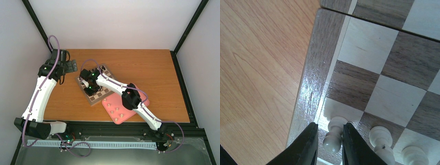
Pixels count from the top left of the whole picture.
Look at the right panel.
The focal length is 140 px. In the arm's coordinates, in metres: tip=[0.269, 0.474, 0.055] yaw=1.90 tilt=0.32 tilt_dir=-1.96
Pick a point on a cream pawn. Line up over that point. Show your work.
Cream pawn: pixel (333, 142)
Where the gripper would land: (331, 129)
Error right in the image: about 0.004 m
Error up in the image: about 0.001 m
Image right, in the arm's axes = (cos(yaw), sin(yaw)) = (cos(1.90), sin(1.90)) = (-0.323, 0.946)
Image up, in the arm's axes = (-sin(yaw), cos(yaw)) = (-0.946, -0.323)
Move = error right * image right + error up * image up = 0.004 * (-0.323, 0.946) + 0.001 * (-0.946, -0.323) = (-0.002, 0.003) m
New position = tip + move = (0.269, 0.474) + (-0.002, 0.003) = (0.267, 0.477) m
Length of the move = sqrt((-0.002)^2 + 0.003^2) = 0.004 m
Lined up to begin with (within 0.02 m)? 0.004 < 0.02, so yes
